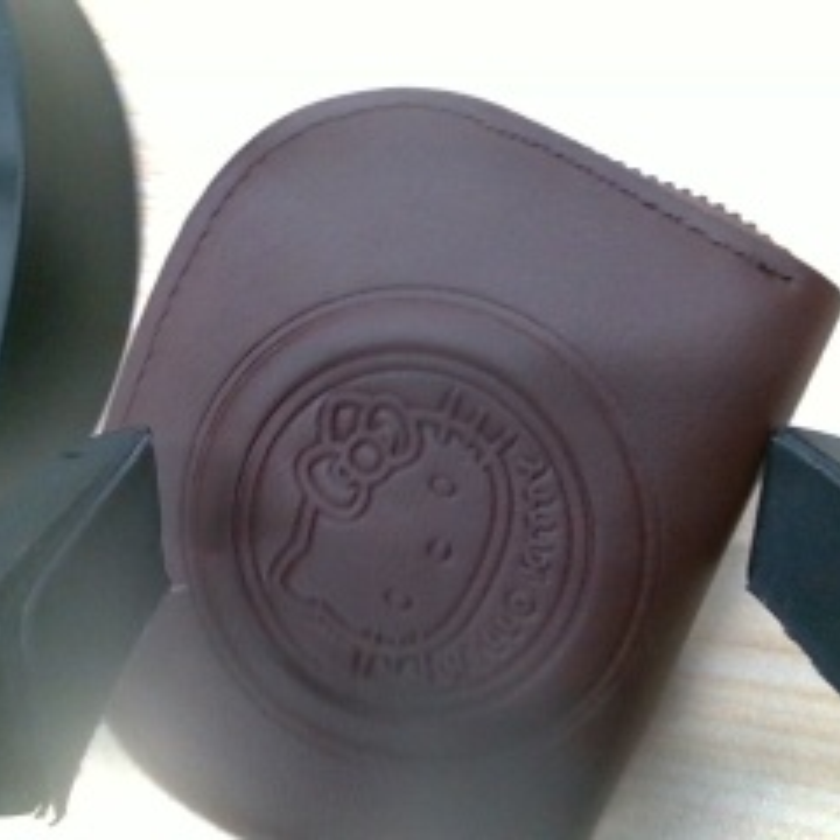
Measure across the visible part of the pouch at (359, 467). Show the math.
Physical size ~ 7.9 cm
Endpoints: (128, 357), (687, 623)
Size in pixels = sqrt((687 - 128)**2 + (623 - 357)**2) = 619 px
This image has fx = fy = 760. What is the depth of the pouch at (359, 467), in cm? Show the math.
Distance = focal length * physical size / size in pixels = 760 * 7.9 / 619 = 9.7 cm
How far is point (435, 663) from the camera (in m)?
0.099
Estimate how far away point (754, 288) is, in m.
0.090
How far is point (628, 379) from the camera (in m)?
0.093
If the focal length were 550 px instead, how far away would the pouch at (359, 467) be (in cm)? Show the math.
Distance = focal length * physical size / size in pixels = 550 * 7.9 / 619 = 7.0 cm
